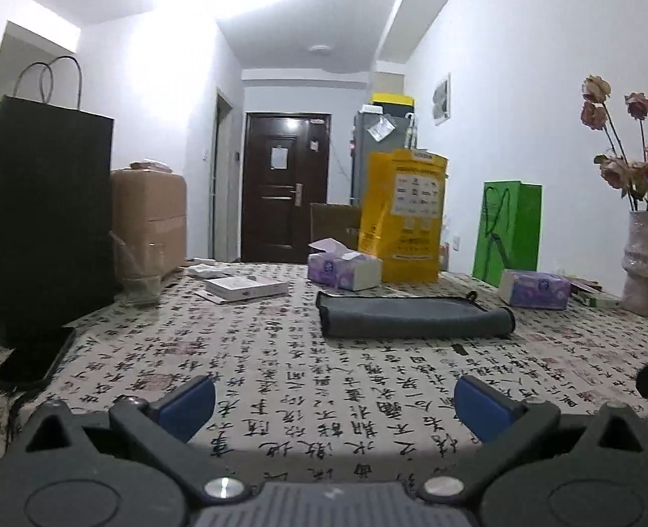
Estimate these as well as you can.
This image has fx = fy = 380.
**What is the depth value of point (x=544, y=151)?**
1243 millimetres.

**quick check: the patterned tablecloth at (x=288, y=379) or point (x=277, y=135) closer to cam?**
The patterned tablecloth at (x=288, y=379).

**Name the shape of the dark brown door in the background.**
Rectangular

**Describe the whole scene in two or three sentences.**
A cluttered table stretches across the view, with a black bag and a brown package on the left, a rolled grey item and a yellow package near the middle, and a green bag and a vase of flowers on the right. Behind it are white walls, a dark brown door and a tall grey appliance that looks like a refrigerator. The dark jaws of a gripper are visible along the bottom edge.

**Assess if the tissue box at (x=344, y=270) is at a larger distance from the camera than the point at (x=413, y=316). Yes or no?**
Yes.

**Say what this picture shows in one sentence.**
A table covered with a cloth printed with dark characters holds bags, tissue packs and other items in a white-walled room, with a dark gripper in the foreground.

**In the actual world, the tissue box at (x=344, y=270) is how far from the point at (x=413, y=316)?**
267 millimetres.

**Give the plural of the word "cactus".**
Cacti or cactuses

